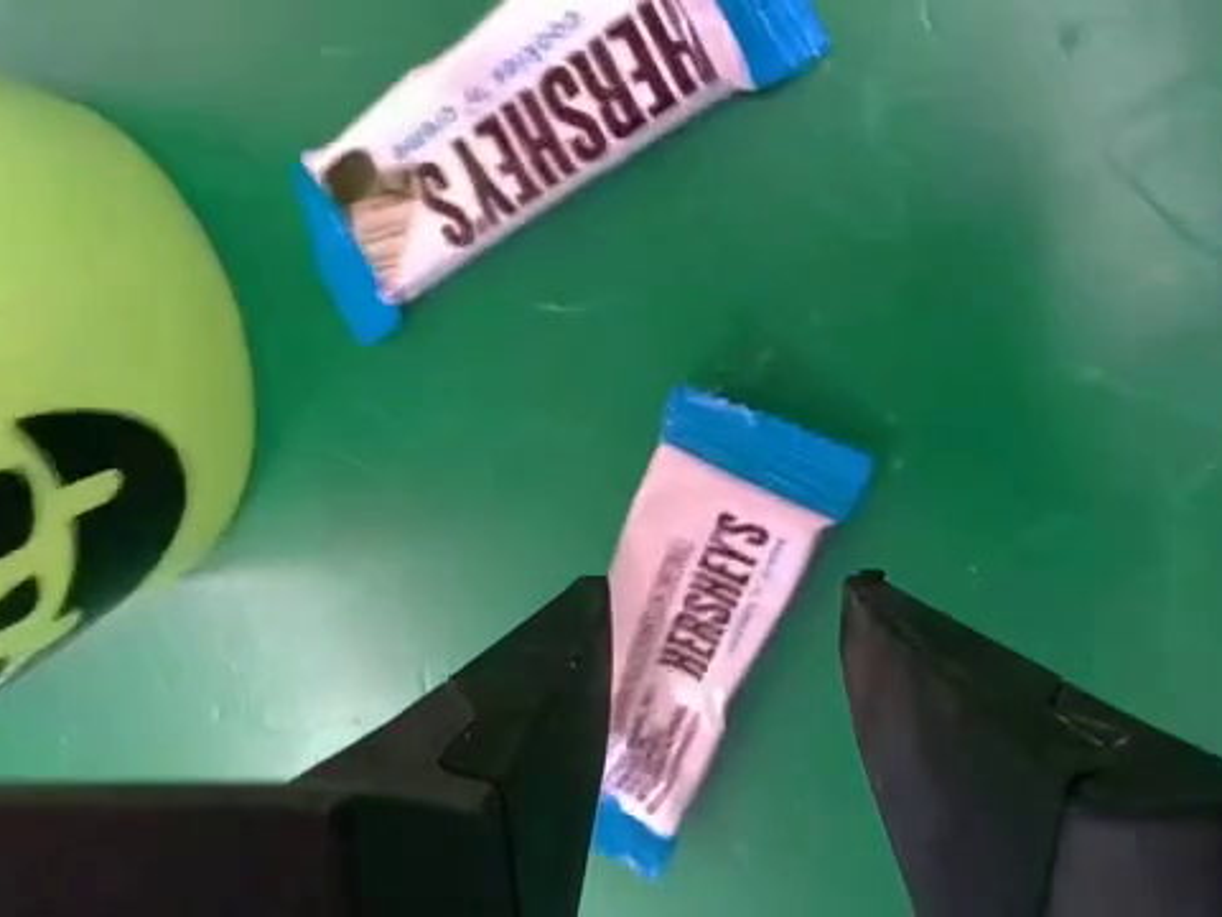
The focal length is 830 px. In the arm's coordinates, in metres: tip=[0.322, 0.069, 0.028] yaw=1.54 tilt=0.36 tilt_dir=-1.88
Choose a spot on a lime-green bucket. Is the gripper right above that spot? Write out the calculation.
Lime-green bucket: pixel (14, 383)
Spot straight below the gripper: (770, 549)
Error right in the image: about -0.101 m
Error up in the image: about 0.029 m
Image right, in the arm's axes = (cos(yaw), sin(yaw)) = (cos(1.54), sin(1.54)) = (0.031, 1.000)
Image up, in the arm's axes = (-sin(yaw), cos(yaw)) = (-1.000, 0.031)
Move = error right * image right + error up * image up = -0.101 * (0.031, 1.000) + 0.029 * (-1.000, 0.031) = (-0.032, -0.100) m
Target = tip + move = (0.322, 0.069) + (-0.032, -0.100) = (0.290, -0.031) m
Distance to move = sqrt((-0.032)^2 + (-0.100)^2) = 0.105 m
Lined up (within 0.02 m)? 0.105 >= 0.02, so no
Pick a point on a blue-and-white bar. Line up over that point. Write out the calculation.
Blue-and-white bar: pixel (747, 520)
Spot straight below the gripper: (770, 549)
Error right in the image: about -0.004 m
Error up in the image: about 0.004 m
Image right, in the arm's axes = (cos(yaw), sin(yaw)) = (cos(1.54), sin(1.54)) = (0.031, 1.000)
Image up, in the arm's axes = (-sin(yaw), cos(yaw)) = (-1.000, 0.031)
Move = error right * image right + error up * image up = -0.004 * (0.031, 1.000) + 0.004 * (-1.000, 0.031) = (-0.004, -0.004) m
Target = tip + move = (0.322, 0.069) + (-0.004, -0.004) = (0.318, 0.065) m
Distance to move = sqrt((-0.004)^2 + (-0.004)^2) = 0.006 m
Lined up to begin with (within 0.02 m)? 0.006 < 0.02, so yes
